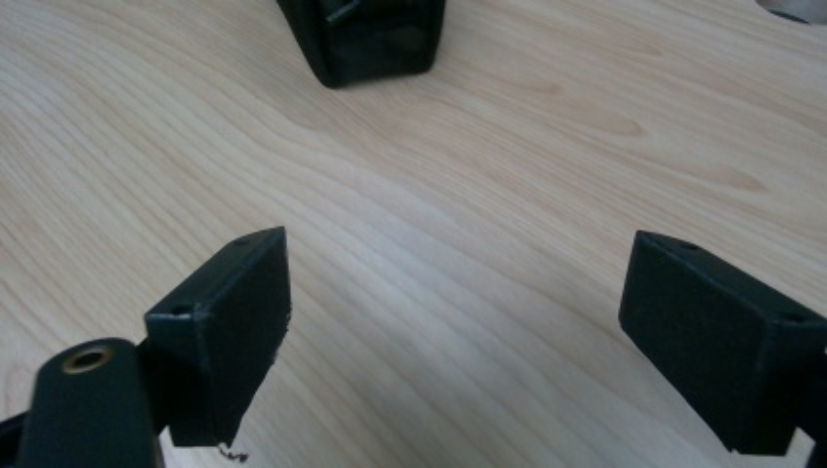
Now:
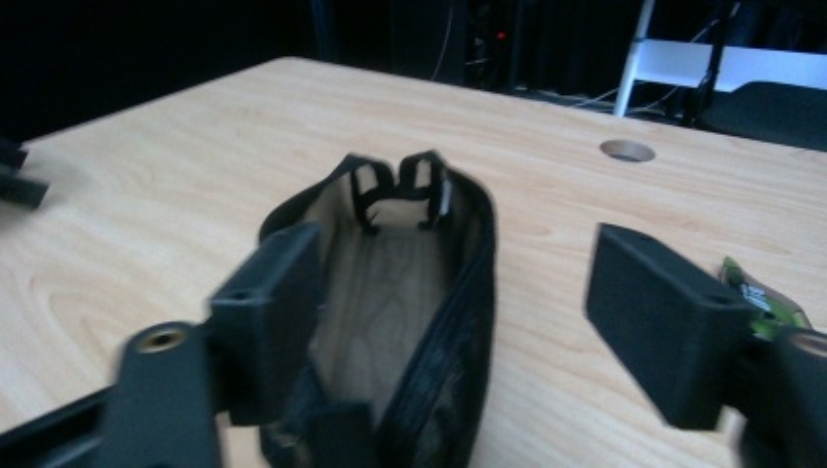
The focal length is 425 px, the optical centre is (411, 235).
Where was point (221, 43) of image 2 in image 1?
out of view
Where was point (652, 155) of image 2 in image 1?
out of view
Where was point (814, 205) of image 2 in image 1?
out of view
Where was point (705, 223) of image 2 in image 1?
out of view
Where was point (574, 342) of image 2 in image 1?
hidden
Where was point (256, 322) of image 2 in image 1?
on the gripper
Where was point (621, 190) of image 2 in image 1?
[778, 71]
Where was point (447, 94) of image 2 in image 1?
out of view
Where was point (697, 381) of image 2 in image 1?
on the gripper
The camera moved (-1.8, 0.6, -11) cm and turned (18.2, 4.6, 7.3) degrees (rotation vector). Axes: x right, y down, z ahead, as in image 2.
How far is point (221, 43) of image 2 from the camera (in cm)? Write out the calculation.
Same point in image 1: out of view, so can't triangulate
Estimated depth ≈ 119.4 cm
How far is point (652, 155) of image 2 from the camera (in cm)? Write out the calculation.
Same point in image 1: out of view, so can't triangulate
Estimated depth ≈ 40.1 cm
